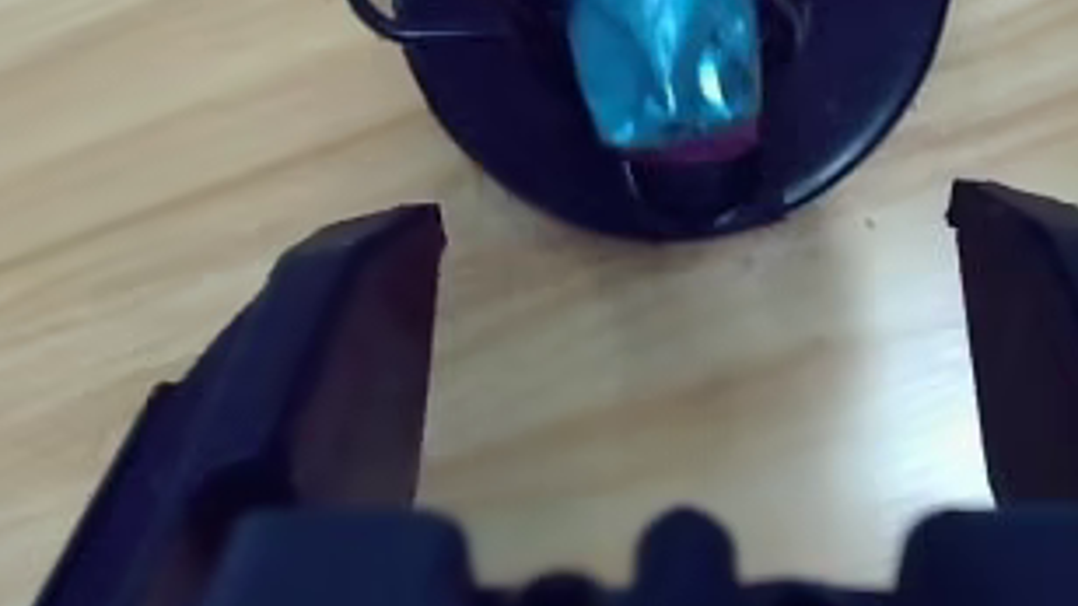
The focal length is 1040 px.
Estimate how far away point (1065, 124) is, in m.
0.206
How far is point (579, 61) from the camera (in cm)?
14.7
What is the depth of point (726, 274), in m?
0.211
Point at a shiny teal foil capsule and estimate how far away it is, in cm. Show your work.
Pixel: (663, 5)
Endpoints: (578, 72), (758, 27)
Span in the image = sqrt((758 - 578)**2 + (72 - 27)**2) = 186 px
True span ~ 2.6 cm
Depth = focal length * true span / span in the image = 1040 * 2.6 / 186 = 14.5 cm
